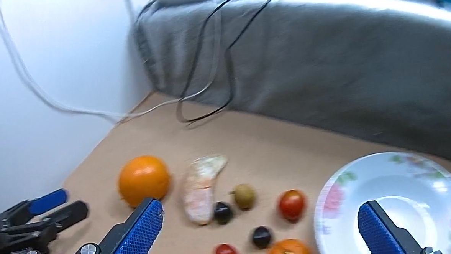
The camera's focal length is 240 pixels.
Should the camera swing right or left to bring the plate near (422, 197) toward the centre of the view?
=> right
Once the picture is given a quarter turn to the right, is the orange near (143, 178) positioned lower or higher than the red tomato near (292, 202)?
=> higher
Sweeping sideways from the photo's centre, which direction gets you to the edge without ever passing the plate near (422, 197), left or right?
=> left
